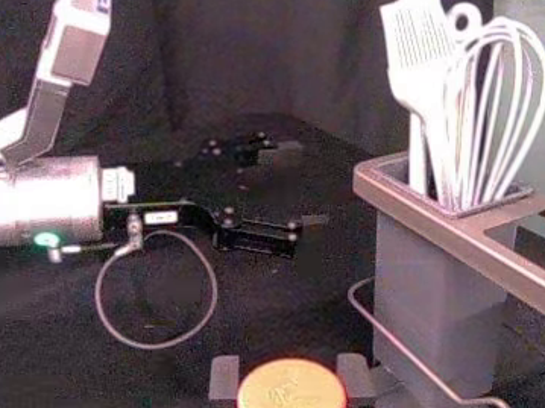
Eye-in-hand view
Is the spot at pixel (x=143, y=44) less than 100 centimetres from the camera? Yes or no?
Yes
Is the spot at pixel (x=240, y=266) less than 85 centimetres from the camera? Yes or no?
Yes
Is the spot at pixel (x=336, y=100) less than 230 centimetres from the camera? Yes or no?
Yes
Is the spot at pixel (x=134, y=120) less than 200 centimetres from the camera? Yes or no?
Yes
